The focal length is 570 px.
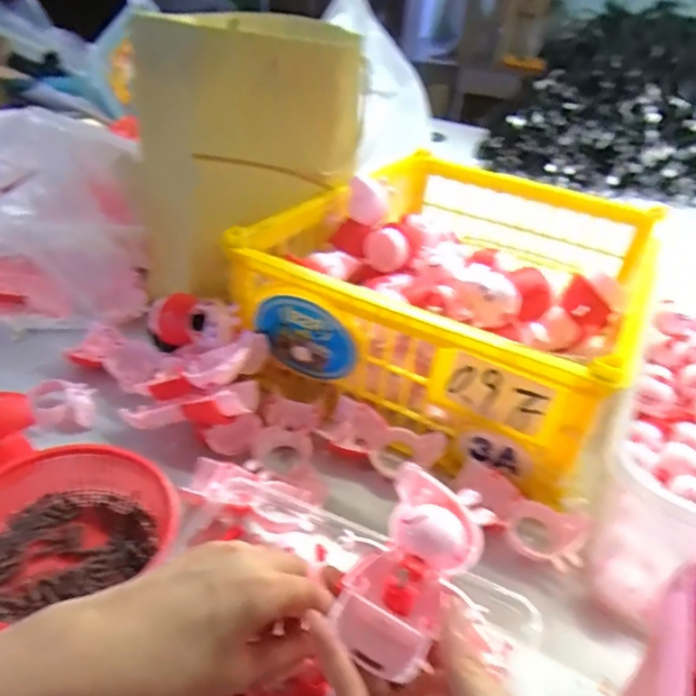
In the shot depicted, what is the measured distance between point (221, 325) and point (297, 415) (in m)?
0.109

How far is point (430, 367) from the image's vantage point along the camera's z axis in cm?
46.5

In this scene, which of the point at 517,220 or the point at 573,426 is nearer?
the point at 573,426

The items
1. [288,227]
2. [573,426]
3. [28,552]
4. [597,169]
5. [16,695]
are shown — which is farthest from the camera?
[597,169]

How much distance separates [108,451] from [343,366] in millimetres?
204

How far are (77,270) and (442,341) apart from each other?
42.4 centimetres

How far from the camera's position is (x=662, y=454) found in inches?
19.64

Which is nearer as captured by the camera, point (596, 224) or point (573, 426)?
point (573, 426)

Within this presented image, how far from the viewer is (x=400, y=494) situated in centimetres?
32.3

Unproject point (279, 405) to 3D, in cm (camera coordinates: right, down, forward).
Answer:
(-6.3, 5.2, 52.2)

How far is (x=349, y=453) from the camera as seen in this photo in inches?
19.60

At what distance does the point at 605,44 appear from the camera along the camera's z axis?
1.329 metres

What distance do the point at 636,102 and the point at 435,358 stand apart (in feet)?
3.547

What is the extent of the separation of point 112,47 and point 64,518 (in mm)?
1067

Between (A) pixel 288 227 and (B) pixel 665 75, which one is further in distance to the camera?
(B) pixel 665 75

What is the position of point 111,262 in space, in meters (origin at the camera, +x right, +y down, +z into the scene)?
(-0.274, -0.099, 0.660)

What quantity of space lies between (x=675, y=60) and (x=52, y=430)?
58.37 inches

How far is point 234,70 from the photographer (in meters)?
0.567

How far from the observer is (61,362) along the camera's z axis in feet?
1.842

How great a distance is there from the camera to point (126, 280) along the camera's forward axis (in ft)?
2.283

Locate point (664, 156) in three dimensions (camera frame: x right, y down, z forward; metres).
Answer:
(0.669, -0.404, 1.205)

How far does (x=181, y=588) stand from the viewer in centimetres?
28.3

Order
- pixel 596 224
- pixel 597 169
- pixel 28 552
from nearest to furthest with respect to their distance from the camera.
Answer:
1. pixel 28 552
2. pixel 596 224
3. pixel 597 169
